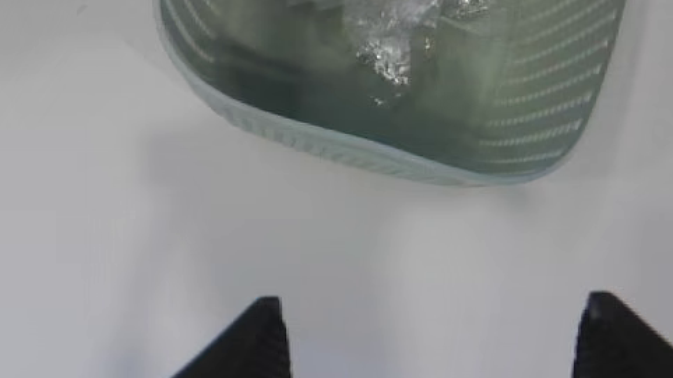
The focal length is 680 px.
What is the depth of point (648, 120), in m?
0.354
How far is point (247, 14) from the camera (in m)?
0.299
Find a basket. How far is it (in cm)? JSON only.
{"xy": [546, 129], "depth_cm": 26.6}
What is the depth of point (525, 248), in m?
0.323
